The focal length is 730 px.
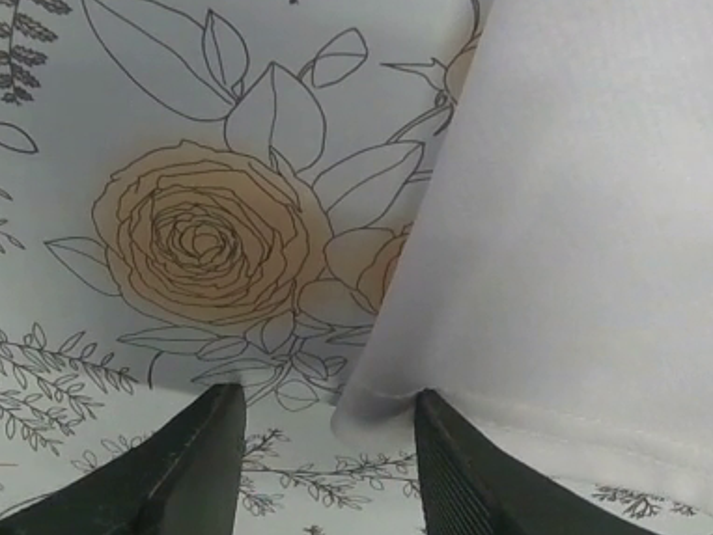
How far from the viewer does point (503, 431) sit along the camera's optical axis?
155 millimetres

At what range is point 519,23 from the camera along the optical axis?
0.102 meters

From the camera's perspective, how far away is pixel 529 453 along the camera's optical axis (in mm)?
159

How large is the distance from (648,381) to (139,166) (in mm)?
103

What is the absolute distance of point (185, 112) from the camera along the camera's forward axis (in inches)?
4.35

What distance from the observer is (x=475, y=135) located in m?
0.112

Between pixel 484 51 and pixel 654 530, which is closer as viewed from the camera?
pixel 484 51

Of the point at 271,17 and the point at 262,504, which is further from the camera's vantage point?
the point at 262,504

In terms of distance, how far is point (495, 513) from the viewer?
82 mm

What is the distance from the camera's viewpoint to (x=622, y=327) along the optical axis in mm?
135

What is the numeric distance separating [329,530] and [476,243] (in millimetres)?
98

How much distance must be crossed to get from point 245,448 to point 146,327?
0.041 metres

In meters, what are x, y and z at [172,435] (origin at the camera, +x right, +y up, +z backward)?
(-0.028, -0.026, -0.111)

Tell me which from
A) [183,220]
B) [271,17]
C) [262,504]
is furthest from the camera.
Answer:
[262,504]

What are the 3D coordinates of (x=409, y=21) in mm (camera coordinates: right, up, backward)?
(7, 33, -102)

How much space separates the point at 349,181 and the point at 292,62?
0.022 metres

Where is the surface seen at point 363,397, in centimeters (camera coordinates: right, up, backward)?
(0.1, -2.7, -15.1)

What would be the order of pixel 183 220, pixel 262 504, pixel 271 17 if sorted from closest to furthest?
pixel 271 17 → pixel 183 220 → pixel 262 504

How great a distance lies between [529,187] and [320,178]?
0.108 feet

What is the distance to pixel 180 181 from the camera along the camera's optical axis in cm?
11.8

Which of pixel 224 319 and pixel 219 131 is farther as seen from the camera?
pixel 224 319

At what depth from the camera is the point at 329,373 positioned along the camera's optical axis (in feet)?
0.482

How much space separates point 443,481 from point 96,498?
45 millimetres
